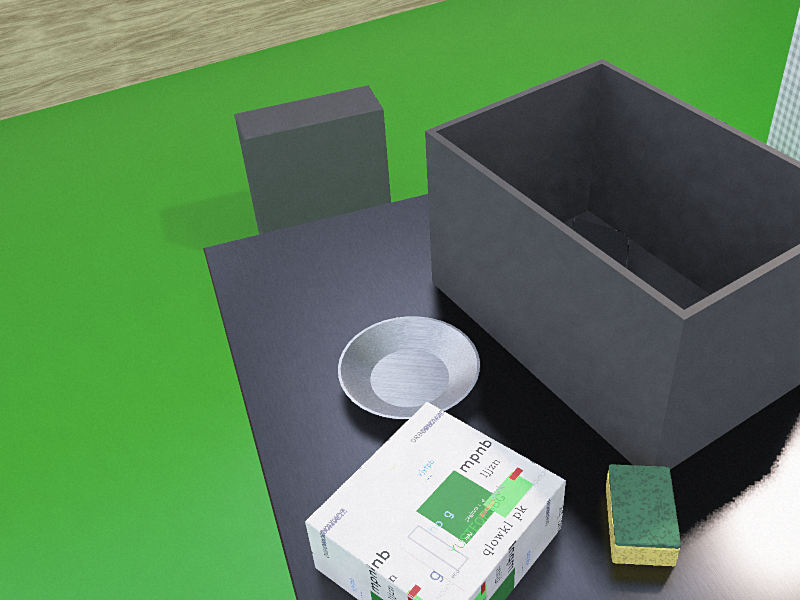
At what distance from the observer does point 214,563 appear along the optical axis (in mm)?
1949

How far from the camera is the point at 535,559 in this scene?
837 mm

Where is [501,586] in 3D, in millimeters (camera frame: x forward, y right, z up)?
(788, 88, -249)

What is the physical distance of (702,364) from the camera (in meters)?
0.817

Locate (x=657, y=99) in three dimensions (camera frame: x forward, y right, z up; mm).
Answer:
(1030, 293, 228)

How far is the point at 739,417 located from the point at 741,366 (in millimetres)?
92

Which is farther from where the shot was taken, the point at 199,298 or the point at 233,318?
the point at 199,298

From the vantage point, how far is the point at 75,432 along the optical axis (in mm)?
2252

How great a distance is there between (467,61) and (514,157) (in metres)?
2.602

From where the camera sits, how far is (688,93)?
3.287 meters

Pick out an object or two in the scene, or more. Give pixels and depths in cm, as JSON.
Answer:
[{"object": "box", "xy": [437, 516], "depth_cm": 79.2}]

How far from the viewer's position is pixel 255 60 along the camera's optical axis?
3.688 metres

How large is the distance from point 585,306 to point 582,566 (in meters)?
0.242

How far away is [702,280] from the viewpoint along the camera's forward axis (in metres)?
1.092

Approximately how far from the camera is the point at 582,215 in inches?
48.09

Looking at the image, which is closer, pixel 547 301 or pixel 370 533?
pixel 370 533

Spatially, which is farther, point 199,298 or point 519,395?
point 199,298

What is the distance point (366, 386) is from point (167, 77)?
2.936 meters
